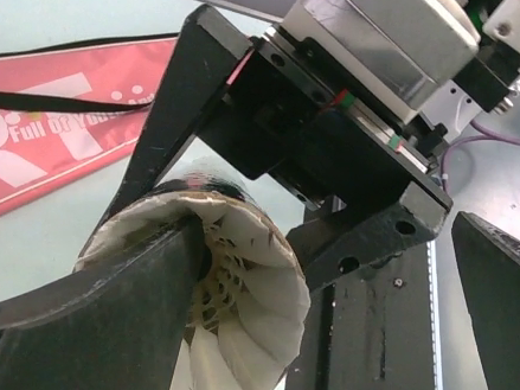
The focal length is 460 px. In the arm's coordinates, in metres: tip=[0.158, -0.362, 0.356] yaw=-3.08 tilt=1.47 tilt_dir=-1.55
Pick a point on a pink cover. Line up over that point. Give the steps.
Pink cover: at (8, 158)
Where the gripper would land: (212, 373)
Gap right in the picture ≈ -0.223 m
Gap up in the picture ≈ 0.183 m
Picture right, in the arm's axes = (cos(yaw), sin(yaw)) = (cos(-3.08), sin(-3.08)) = (-0.998, -0.062)
Picture up, in the arm's axes = (-sin(yaw), cos(yaw)) = (0.062, -0.998)
Move = gap right × picture right + gap up × picture up = -0.223 × (-0.998, -0.062) + 0.183 × (0.062, -0.998) = (0.234, -0.169) m
Target = tip + move = (0.158, -0.362) + (0.234, -0.169) = (0.392, -0.531) m
Distance to move = √(0.234² + (-0.169)²) = 0.289 m
Lined up already (within 0.02 m)? 0.289 ≥ 0.02, so no
